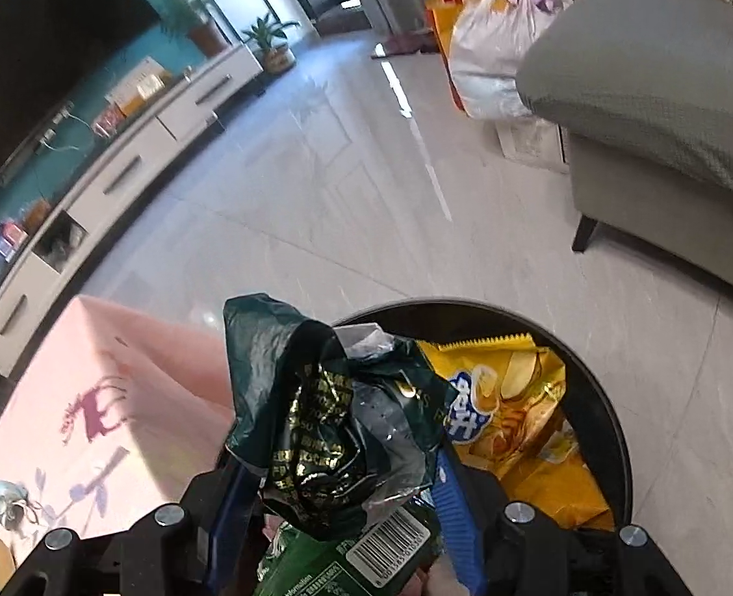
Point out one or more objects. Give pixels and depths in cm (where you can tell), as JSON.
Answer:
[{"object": "grey floor", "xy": [483, 227], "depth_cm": 81.6}, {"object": "yellow chip bag", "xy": [522, 428], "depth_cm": 15.0}, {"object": "dark crumpled bag", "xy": [333, 435], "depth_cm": 10.0}, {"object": "grey sofa", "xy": [709, 129]}]

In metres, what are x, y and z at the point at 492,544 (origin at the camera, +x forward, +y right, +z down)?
(0.069, 0.027, 0.050)

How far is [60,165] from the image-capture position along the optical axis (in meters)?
1.49

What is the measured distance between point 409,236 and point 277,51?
6.031ft

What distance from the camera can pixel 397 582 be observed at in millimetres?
114

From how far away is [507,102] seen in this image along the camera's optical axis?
72.3 cm

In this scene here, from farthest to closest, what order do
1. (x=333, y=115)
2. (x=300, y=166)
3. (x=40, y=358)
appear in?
(x=333, y=115), (x=300, y=166), (x=40, y=358)

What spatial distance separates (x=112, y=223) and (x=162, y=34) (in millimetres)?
1093

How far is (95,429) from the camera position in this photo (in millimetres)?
294

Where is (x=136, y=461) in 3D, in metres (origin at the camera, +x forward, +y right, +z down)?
(0.252, -0.177, 0.122)

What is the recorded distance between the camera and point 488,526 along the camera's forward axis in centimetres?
7.2

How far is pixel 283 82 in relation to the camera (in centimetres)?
196.9

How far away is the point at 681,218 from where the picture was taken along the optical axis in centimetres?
43.0

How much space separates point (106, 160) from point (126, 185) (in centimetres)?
16.2

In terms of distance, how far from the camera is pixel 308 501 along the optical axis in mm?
95

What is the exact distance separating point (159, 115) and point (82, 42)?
657 mm

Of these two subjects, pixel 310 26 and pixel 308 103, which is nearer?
pixel 308 103

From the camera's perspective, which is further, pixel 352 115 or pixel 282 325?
pixel 352 115
